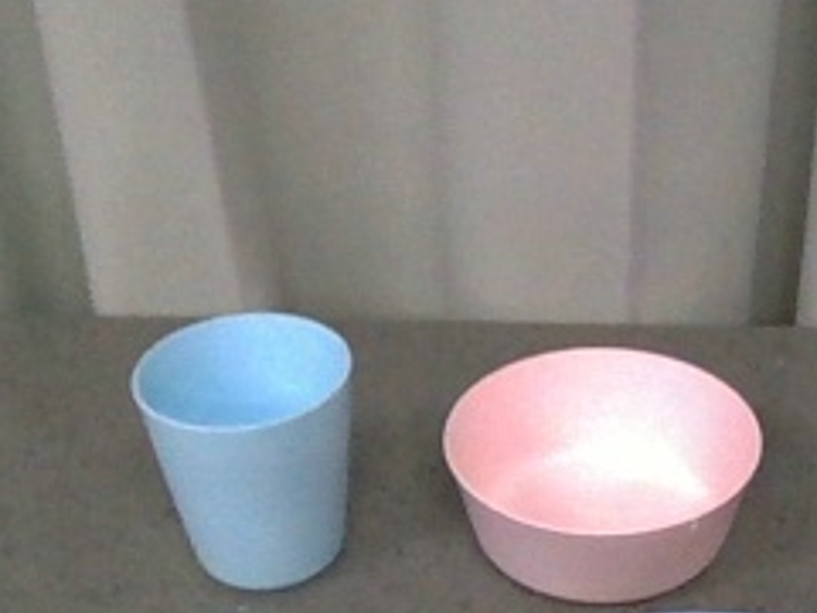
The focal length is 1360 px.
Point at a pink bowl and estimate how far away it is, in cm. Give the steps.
Position in the image: (600, 461)
Opposite edges: (454, 475), (750, 475)
Size in pixels = 750 − 454 = 296 px
True size ≈ 11.1 cm
Distance from the camera = focal length × true size / size in pixels = 1360 × 11.1 / 296 = 51.0 cm
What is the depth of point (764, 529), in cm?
53.5
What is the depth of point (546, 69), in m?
0.583
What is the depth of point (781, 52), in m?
0.611
